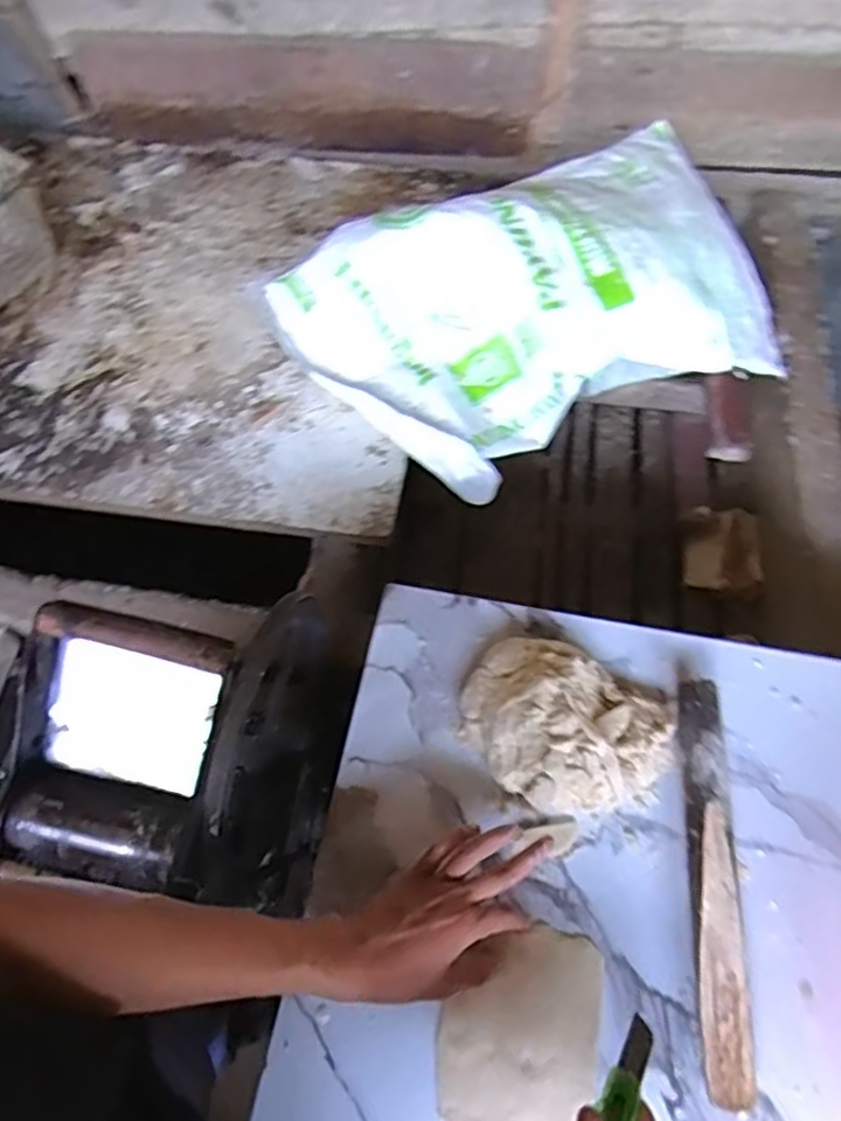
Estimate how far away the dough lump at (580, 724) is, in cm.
63.1
